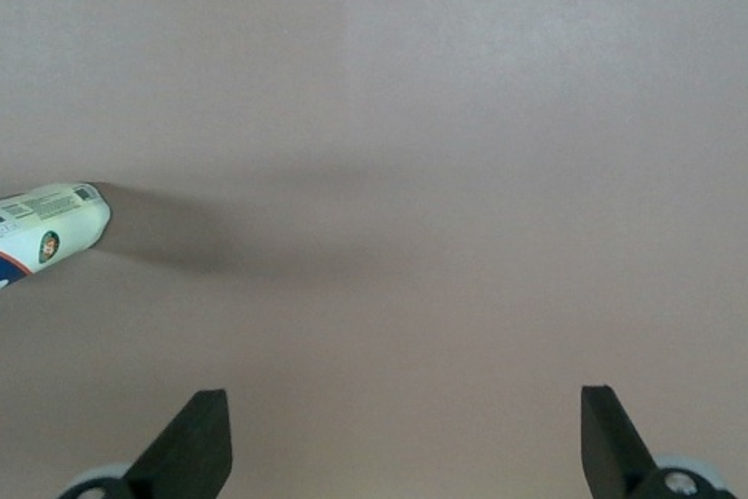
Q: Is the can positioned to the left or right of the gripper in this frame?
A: Easy: left.
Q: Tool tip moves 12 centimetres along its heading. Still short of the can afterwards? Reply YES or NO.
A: YES
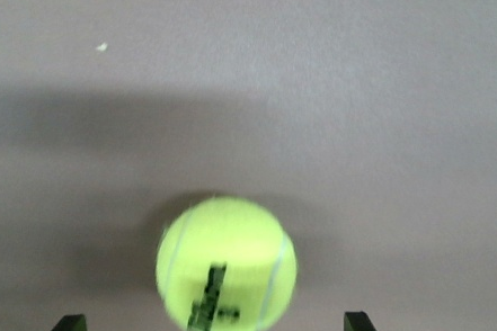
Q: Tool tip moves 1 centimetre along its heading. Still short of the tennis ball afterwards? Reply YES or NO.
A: YES
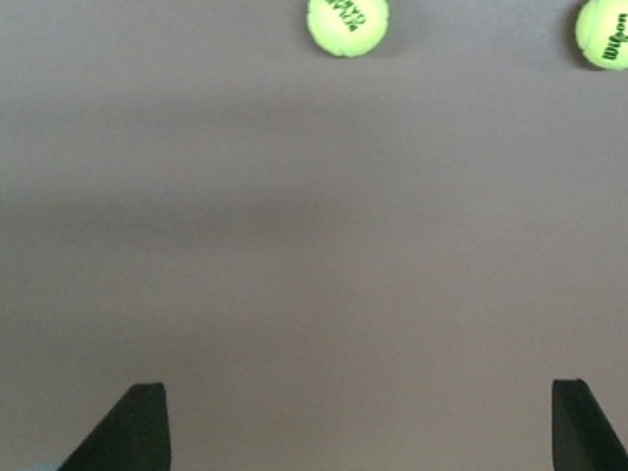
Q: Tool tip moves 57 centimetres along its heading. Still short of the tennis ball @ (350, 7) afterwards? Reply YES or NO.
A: NO
